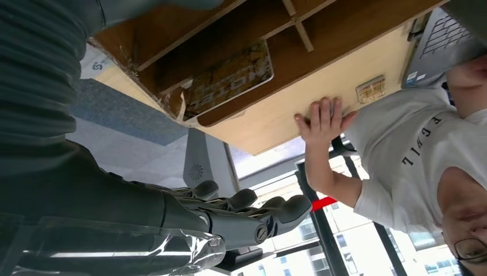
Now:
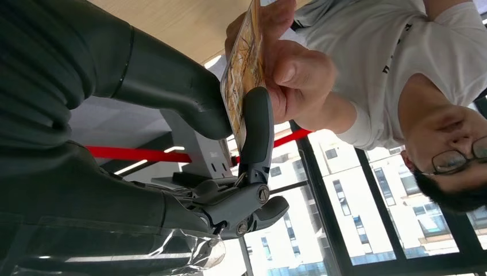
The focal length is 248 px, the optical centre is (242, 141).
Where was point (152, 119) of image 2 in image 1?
[162, 177]
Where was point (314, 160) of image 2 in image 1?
[326, 221]
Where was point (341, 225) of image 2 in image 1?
out of view
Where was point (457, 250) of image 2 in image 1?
out of view
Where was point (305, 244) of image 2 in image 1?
out of view
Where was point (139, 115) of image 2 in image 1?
[150, 174]
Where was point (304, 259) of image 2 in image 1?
out of view
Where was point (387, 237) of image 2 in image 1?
out of view
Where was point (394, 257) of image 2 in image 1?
out of view
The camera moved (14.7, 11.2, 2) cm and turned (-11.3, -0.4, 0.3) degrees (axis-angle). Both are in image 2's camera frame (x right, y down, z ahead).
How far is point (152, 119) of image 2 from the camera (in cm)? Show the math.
Match in image 1: (162, 177)
Lens distortion: small
Without the rotation = (162, 177) rotated by (11.3, 0.4, -0.3) degrees = (165, 128)
Shift in x = 165 - 152 = 13 px
Pixels from centre = 165 - 242 = -77 px
Depth = (focal length * move right - pixels from centre * move ahead) / shift = (248 * 14.7 - (-77) * 2) / 13 = (3645.6 - (-154)) / 13 = 3799.6 / 13 = 292.3 cm
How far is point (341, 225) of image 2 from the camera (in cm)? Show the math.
Match in image 1: out of view, so can't triangulate
Depth by eye ≈ 337.9 cm
